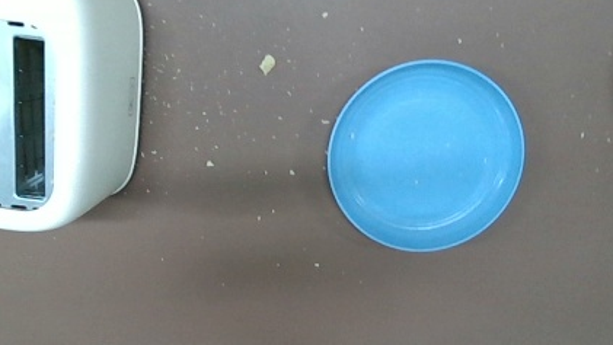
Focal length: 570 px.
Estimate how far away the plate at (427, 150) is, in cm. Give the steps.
Physical span ~ 19.9 cm
Edges: (328, 155), (523, 155)
Apparent span = 523 - 328 = 195 px
Depth = focal length * physical span / apparent span = 570 * 19.9 / 195 = 58.2 cm
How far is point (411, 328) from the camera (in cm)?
65.6
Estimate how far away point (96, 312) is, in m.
0.674
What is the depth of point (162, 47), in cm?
58.5
